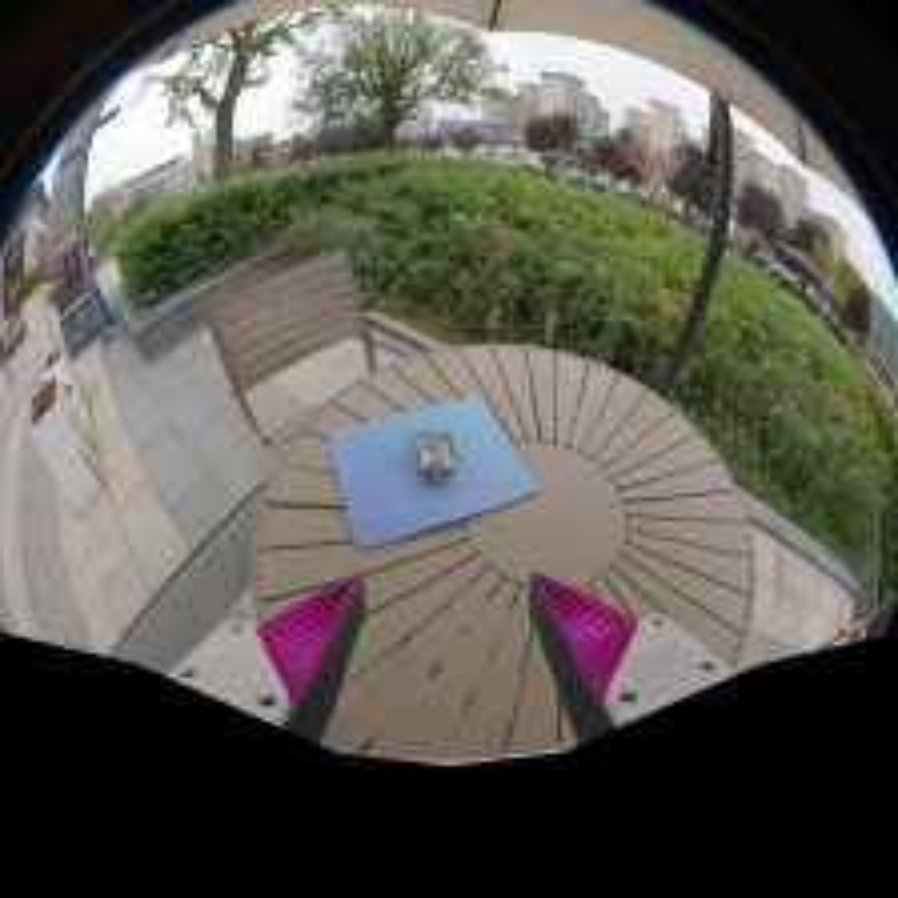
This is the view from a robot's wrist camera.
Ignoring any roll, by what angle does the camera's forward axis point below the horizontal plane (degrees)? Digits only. 48
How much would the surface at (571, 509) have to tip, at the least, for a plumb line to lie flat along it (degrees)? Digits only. 90
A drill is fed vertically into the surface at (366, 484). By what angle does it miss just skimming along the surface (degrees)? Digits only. 90
